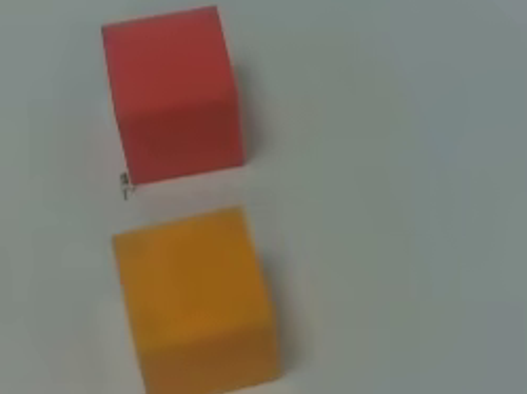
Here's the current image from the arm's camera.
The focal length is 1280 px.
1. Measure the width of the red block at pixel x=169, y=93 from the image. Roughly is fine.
4 centimetres
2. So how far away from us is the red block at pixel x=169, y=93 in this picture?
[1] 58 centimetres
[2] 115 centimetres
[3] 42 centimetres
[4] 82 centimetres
[3] 42 centimetres
